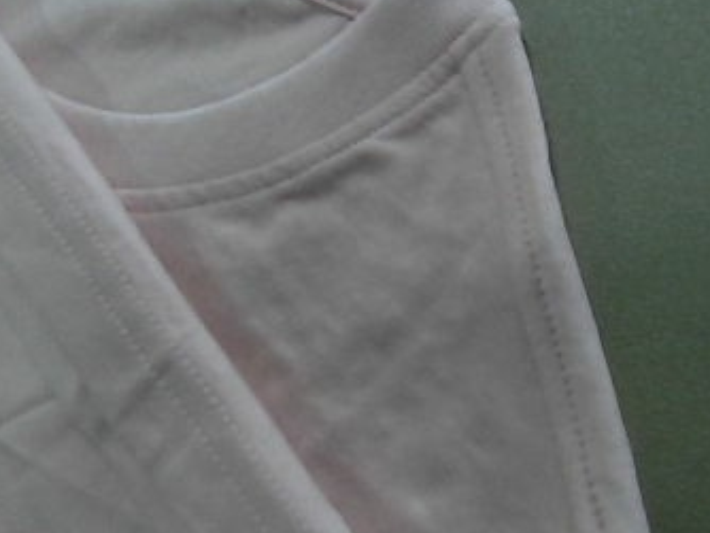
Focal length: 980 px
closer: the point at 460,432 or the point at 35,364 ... The point at 460,432
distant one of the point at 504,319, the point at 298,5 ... The point at 298,5
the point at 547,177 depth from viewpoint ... 172 mm
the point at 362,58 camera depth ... 190 mm
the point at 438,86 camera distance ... 183 mm
